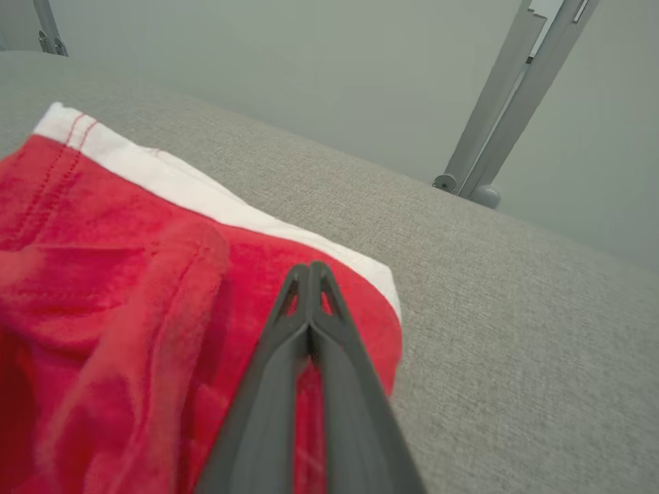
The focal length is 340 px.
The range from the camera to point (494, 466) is 13.7 centimeters.
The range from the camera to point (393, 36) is 48.4 centimeters.
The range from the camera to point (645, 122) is 43.3 centimeters.
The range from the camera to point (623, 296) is 23.7 centimeters.
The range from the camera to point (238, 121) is 32.9 centimeters.
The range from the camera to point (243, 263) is 11.2 centimeters.
